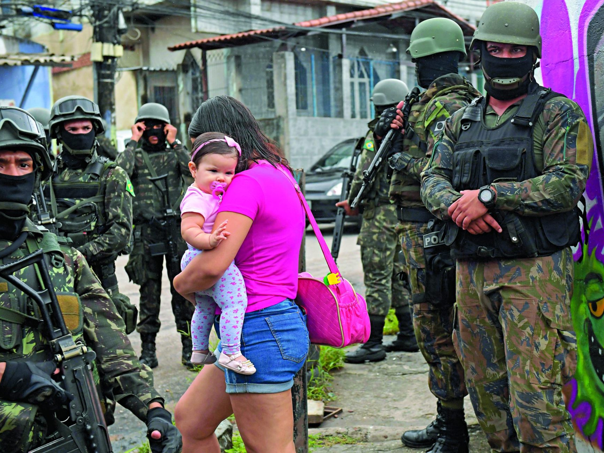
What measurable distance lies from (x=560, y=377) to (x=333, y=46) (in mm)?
18135

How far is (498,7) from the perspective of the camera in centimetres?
298

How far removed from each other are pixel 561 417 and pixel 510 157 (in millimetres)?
1071

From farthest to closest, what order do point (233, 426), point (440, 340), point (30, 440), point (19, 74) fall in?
point (19, 74) → point (233, 426) → point (440, 340) → point (30, 440)

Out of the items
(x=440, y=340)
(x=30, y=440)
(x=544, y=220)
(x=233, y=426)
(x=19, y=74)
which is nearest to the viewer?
(x=30, y=440)

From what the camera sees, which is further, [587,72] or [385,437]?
[385,437]

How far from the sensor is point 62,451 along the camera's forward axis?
2207 millimetres

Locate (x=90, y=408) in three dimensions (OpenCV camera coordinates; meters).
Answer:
(-0.69, 0.59, 2.22)

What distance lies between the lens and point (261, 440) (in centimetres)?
244

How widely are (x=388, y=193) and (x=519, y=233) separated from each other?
3.20 meters

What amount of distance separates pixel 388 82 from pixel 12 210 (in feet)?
14.6

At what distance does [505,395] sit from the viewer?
297 centimetres

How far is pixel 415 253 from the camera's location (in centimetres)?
384

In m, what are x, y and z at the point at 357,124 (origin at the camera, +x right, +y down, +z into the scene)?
(1.64, -3.04, 20.33)

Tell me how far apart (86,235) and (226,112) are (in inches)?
94.5

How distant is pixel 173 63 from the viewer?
2194cm

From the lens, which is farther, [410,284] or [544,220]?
[410,284]

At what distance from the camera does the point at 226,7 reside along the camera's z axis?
19.9 meters

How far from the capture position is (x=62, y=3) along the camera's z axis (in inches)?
620

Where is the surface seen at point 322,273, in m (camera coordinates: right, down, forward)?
(0.28, 0.66, 9.50)

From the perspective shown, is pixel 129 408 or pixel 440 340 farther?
pixel 440 340

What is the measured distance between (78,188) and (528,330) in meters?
3.14

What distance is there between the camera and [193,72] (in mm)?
21369
